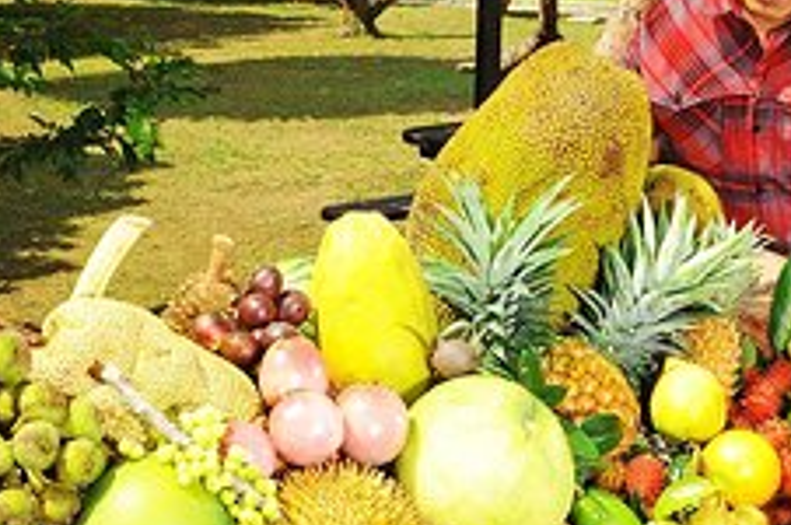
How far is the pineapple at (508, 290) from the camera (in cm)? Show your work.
Edge pixels: (478, 183), (479, 366)
Actual span ~ 29.8 cm
Span in the image = sqrt((479 - 478)**2 + (366 - 183)**2) = 183 px
Focal length ~ 1550 px
Depth = focal length * actual span / span in the image = 1550 * 29.8 / 183 = 252.4 cm
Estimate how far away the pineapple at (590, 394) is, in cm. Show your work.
Edge pixels: (543, 355), (641, 433)
Actual span ~ 20.7 cm
Span in the image = sqrt((641 - 543)**2 + (433 - 355)**2) = 125 px
Depth = focal length * actual span / span in the image = 1550 * 20.7 / 125 = 256.7 cm
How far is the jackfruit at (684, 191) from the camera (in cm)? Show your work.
Edge pixels: (644, 185), (724, 210)
Actual span ~ 16.6 cm
Span in the image = sqrt((724 - 644)**2 + (210 - 185)**2) = 84 px
Depth = focal length * actual span / span in the image = 1550 * 16.6 / 84 = 306.3 cm
